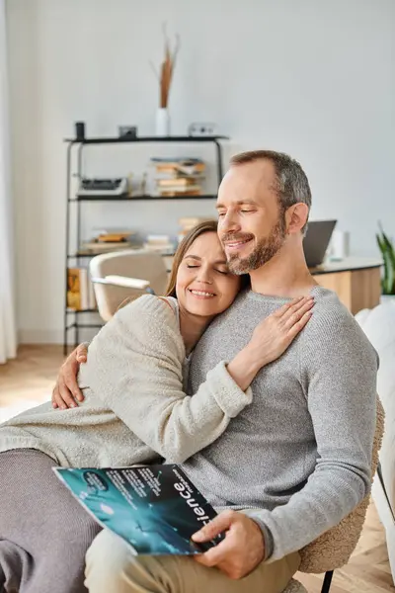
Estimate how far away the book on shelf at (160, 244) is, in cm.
615.6
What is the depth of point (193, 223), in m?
6.152
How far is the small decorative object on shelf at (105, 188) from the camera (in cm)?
607.8
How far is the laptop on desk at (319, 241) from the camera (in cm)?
465.6
